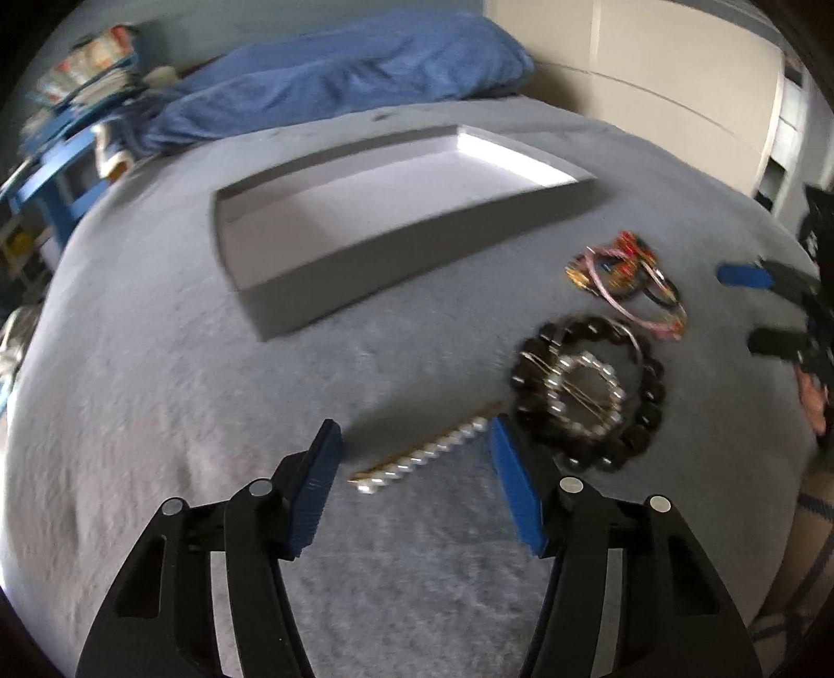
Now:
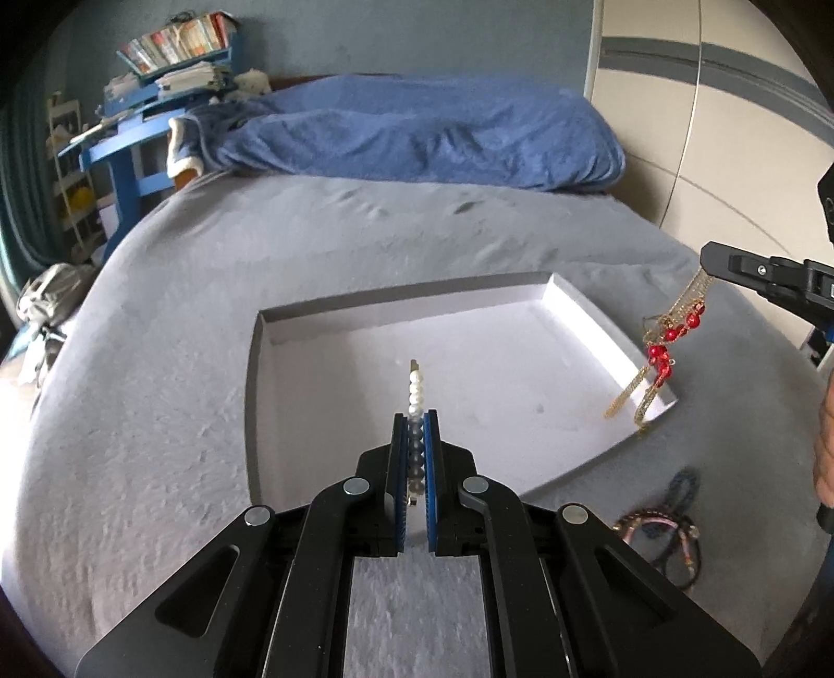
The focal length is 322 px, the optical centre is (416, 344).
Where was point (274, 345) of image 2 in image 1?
[231, 222]
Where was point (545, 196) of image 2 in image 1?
[458, 102]
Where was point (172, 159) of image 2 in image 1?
[103, 160]
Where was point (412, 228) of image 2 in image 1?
[336, 136]
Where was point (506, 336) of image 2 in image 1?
[432, 170]
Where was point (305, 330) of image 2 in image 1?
[258, 200]
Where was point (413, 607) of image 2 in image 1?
[397, 342]
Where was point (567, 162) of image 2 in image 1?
[473, 71]
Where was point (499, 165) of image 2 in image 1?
[408, 86]
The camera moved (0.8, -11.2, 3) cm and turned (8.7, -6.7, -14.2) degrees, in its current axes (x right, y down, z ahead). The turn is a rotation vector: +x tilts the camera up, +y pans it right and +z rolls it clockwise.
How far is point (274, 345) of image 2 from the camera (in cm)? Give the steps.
Match in image 1: (231, 222)
Lens distortion: too large to triangulate
Depth ≈ 25.4 cm
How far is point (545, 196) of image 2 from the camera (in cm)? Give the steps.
Match in image 1: (458, 102)
Lens distortion: too large to triangulate
Depth ≈ 74.0 cm
